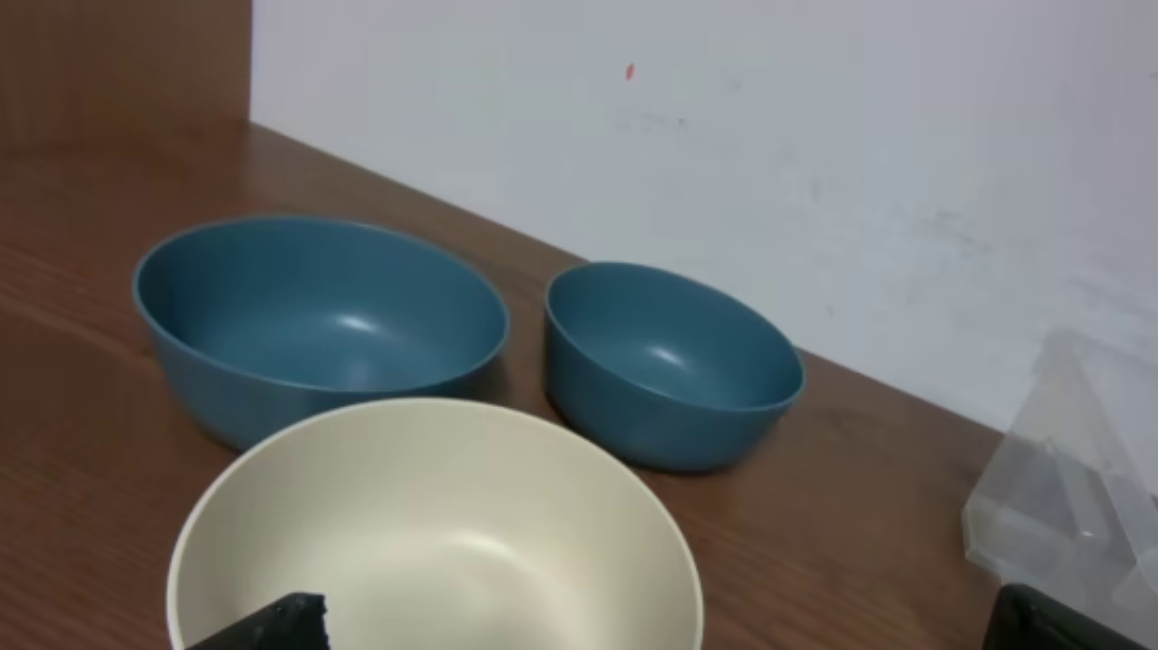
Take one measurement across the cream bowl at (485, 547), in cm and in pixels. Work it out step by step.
Actual size ≈ 16.5 cm
Edge pixels: (168, 580), (697, 580)
Size in pixels = 697 - 168 = 529 px
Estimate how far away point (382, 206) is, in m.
0.592
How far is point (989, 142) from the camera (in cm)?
50.2
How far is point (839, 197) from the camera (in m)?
0.546
